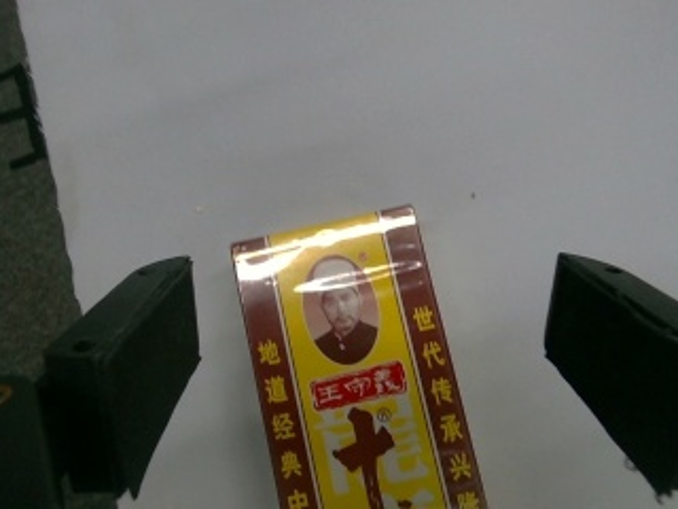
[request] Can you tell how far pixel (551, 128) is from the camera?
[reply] Measured from the camera, pixel (551, 128) is 0.174 m away.
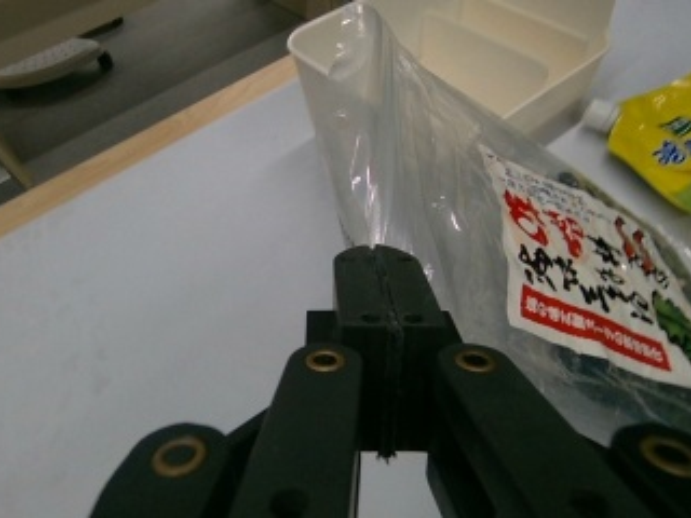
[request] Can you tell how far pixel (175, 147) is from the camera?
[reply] Measured from the camera, pixel (175, 147) is 0.417 m away.
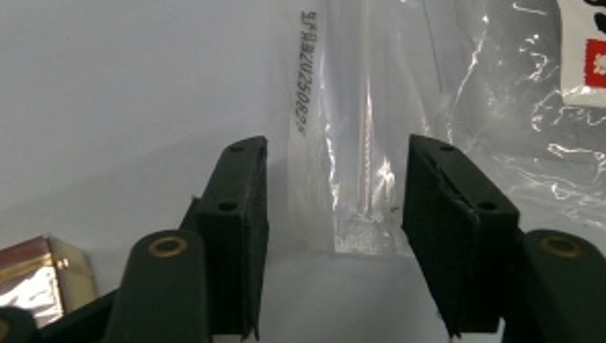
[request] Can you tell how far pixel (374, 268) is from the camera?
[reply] Measured from the camera, pixel (374, 268) is 0.114 m away.
